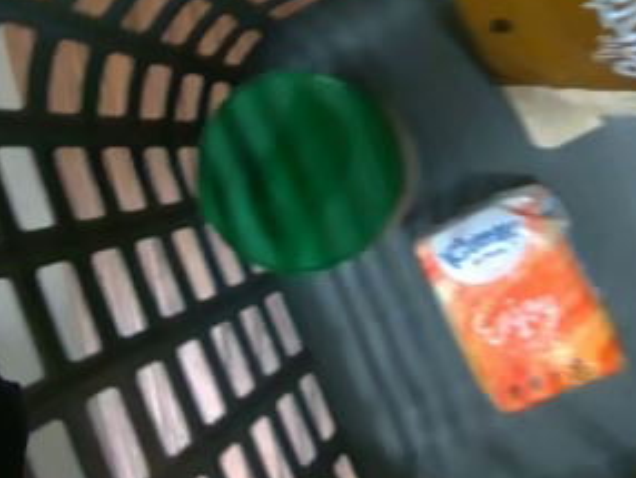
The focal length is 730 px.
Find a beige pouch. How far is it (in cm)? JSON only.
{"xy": [621, 30], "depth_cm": 21.7}
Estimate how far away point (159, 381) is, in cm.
20.6
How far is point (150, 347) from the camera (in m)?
0.210
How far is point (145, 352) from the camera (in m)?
0.207
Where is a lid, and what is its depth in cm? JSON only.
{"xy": [299, 152], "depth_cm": 22.6}
